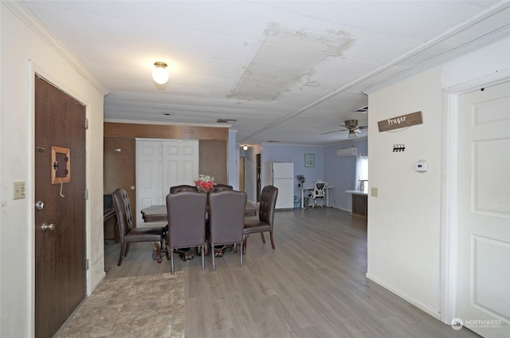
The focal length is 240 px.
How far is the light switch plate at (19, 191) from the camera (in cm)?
144.7
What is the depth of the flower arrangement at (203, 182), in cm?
396.7
